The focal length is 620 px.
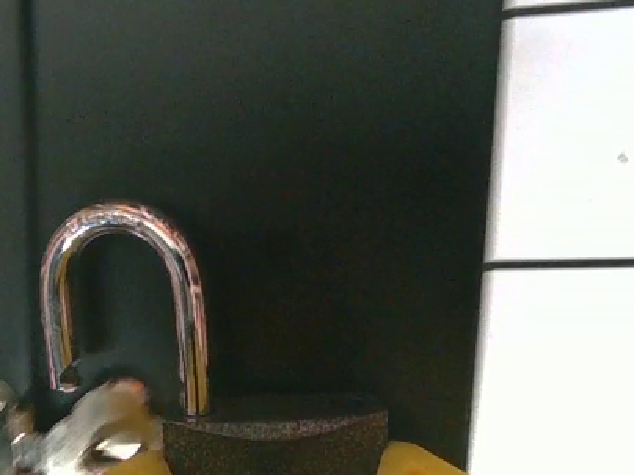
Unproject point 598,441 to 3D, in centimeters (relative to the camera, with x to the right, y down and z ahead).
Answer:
(11.8, 8.6, 26.8)

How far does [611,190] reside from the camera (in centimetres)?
25.7

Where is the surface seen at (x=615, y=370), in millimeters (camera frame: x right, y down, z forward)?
(123, 55, 264)

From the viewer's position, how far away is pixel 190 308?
86 millimetres

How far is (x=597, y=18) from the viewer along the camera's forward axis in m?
0.25

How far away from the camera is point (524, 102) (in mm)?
256

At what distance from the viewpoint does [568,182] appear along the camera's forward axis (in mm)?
258

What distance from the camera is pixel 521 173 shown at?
10.19 inches

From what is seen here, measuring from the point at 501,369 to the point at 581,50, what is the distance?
131 millimetres

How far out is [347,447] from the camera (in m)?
0.08

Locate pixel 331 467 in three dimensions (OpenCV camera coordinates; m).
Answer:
(0.002, 0.031, 0.083)

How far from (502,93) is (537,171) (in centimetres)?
3.4

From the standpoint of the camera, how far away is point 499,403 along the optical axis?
270 mm

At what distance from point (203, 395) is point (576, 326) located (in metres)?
0.22

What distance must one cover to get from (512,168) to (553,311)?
0.201 ft

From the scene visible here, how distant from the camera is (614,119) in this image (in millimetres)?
254
